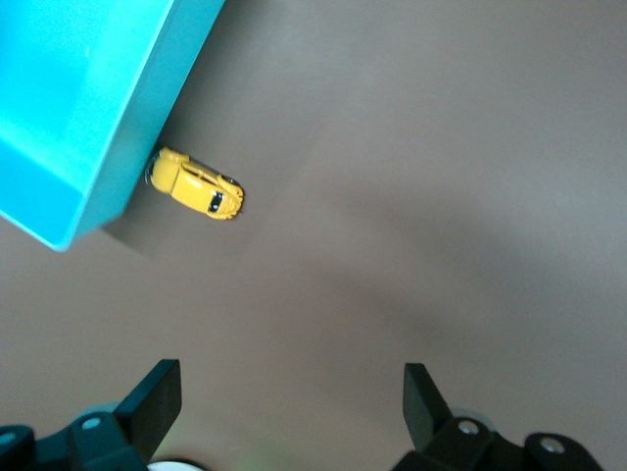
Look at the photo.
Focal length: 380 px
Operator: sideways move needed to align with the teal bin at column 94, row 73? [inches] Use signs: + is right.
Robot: -9.4
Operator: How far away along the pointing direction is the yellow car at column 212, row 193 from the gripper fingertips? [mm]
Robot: 256
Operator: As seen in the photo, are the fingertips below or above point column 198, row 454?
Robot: above
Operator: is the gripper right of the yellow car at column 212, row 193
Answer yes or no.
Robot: yes
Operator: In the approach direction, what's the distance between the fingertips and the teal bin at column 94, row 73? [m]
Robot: 0.277
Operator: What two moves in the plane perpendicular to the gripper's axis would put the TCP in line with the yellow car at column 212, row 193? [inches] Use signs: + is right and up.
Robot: [-4.1, 3.5]
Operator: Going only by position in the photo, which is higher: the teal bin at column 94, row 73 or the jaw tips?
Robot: the teal bin at column 94, row 73
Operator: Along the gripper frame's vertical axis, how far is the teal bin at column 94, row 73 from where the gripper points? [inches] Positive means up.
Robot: 8.9
